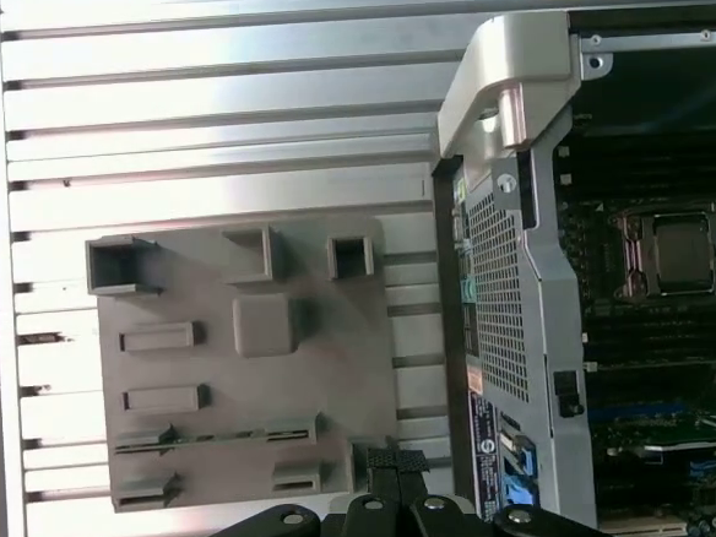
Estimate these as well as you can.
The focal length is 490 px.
how far past point (530,424) is point (654,363), depth-wise
Answer:
12.3 cm
